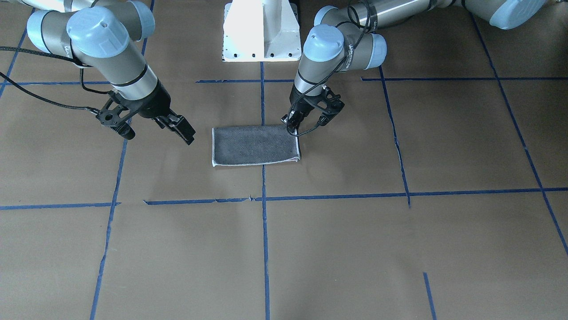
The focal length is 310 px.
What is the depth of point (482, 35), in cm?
112.5
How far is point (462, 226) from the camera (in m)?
0.821
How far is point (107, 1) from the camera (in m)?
0.609
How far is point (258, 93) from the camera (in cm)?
97.2
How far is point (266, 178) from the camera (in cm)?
85.7
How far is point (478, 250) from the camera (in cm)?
80.6
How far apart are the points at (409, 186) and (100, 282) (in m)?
0.836
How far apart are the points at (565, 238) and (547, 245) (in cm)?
5.4
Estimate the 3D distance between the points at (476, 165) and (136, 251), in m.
0.976
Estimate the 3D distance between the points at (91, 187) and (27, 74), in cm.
47.4
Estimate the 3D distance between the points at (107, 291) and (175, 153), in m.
0.380
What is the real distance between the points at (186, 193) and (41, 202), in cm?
37.5
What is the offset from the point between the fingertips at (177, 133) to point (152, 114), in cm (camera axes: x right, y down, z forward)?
-0.5, -2.6, -12.8
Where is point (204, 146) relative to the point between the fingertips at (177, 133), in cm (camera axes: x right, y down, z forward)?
2.8, 2.3, 14.1
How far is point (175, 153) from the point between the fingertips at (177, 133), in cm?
14.8
